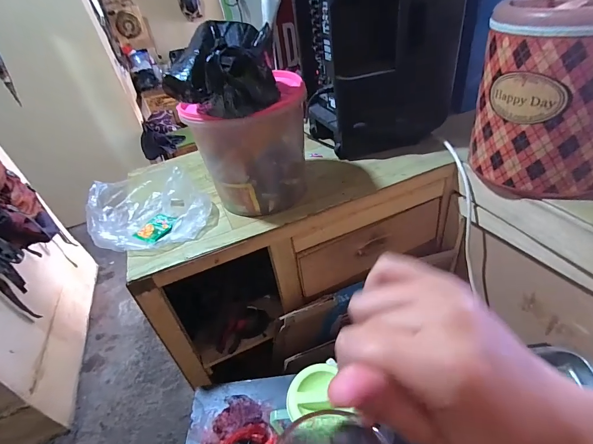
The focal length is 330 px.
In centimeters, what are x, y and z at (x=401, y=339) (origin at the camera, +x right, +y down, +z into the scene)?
(4.2, 4.7, 13.1)

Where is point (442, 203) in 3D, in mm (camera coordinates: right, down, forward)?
(390, -50, 882)

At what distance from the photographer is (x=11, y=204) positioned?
1.45m

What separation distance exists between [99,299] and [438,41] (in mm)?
2286

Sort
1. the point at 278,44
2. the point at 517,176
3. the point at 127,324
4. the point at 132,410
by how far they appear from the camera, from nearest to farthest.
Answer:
the point at 517,176 < the point at 278,44 < the point at 132,410 < the point at 127,324

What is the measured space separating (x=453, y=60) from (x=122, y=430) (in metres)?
1.86

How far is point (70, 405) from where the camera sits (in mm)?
1607

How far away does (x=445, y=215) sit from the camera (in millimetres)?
903

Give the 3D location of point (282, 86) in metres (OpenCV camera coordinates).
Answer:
(-0.028, -0.276, 0.674)

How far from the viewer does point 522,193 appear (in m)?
0.67

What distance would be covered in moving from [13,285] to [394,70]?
5.683 ft

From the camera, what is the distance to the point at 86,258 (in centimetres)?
213.0

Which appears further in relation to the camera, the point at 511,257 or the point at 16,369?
the point at 16,369

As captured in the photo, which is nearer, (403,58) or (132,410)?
(403,58)

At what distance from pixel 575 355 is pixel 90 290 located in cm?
242.2

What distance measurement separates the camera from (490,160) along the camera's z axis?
2.252 ft

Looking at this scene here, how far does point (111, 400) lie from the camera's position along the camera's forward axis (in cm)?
159.4

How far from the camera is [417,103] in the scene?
828 millimetres

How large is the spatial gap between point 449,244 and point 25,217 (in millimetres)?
1691

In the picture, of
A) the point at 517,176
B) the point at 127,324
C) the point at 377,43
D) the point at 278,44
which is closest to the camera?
the point at 517,176

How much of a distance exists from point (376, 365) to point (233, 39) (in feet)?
2.11

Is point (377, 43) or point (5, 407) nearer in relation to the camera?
point (377, 43)

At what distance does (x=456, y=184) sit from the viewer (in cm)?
84.2
